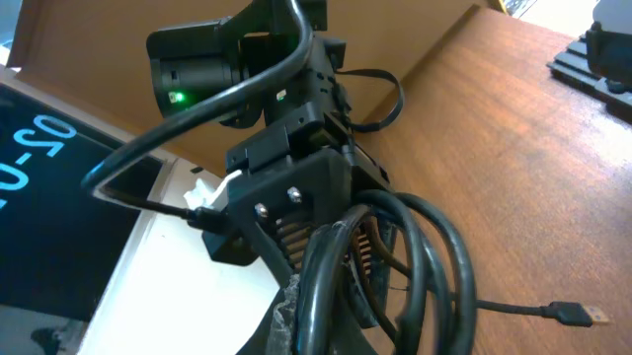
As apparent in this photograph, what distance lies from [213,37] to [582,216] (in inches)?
17.99

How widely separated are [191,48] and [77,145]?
815mm

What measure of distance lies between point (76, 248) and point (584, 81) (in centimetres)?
94.2

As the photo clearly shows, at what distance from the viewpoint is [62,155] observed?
0.779m

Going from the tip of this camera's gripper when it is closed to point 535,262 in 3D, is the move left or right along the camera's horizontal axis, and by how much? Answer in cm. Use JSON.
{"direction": "right", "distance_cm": 28.3}

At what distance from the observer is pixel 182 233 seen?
0.773m

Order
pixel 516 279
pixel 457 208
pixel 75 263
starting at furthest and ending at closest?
pixel 75 263 > pixel 457 208 > pixel 516 279

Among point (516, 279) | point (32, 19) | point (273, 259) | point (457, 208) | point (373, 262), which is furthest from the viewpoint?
point (32, 19)

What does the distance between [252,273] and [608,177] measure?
72.5 centimetres

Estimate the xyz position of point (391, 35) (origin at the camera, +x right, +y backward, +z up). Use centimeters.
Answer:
(19.0, -80.9, 36.3)

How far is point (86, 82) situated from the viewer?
811 mm

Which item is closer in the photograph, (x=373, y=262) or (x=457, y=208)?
(x=373, y=262)

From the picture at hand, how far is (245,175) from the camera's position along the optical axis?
0.174 meters

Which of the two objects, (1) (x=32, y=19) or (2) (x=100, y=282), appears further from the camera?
(1) (x=32, y=19)

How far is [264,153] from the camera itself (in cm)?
16.8

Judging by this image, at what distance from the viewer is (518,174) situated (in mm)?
481

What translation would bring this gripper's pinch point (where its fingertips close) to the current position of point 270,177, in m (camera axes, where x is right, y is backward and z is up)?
(-0.022, -0.065, 0.034)

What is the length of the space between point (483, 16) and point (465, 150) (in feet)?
1.188

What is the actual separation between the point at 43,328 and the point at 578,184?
33.42 inches

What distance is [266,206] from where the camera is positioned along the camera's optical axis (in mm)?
162

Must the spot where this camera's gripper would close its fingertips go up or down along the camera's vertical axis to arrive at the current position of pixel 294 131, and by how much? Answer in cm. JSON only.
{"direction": "up", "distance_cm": 5.7}

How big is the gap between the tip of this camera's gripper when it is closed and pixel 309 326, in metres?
0.030

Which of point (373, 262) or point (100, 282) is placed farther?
point (100, 282)

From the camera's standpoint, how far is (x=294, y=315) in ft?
0.224

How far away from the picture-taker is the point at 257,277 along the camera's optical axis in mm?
827

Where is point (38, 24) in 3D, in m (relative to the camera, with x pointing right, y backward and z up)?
(-0.634, -0.724, 0.351)

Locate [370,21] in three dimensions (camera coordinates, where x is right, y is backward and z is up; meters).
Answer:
(0.133, -0.785, 0.387)
